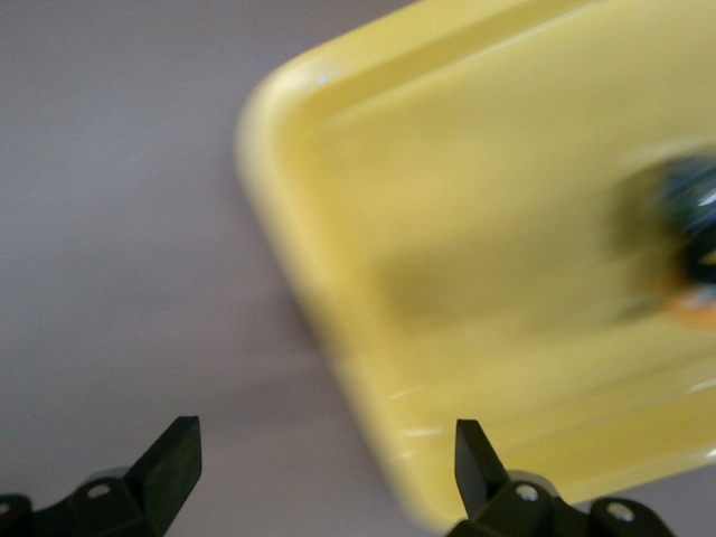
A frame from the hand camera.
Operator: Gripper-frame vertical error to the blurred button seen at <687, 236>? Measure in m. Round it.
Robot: 0.07 metres up
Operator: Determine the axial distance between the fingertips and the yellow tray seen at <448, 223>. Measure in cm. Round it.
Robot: 6 centimetres
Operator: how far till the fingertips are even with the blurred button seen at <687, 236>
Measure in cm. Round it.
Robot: 4 centimetres
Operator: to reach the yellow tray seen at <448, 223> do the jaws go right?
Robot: yep
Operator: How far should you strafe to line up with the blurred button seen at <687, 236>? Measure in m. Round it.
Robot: 0.16 metres right
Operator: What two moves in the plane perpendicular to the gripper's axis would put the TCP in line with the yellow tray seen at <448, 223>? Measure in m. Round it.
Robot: 0.05 metres right / 0.08 metres up
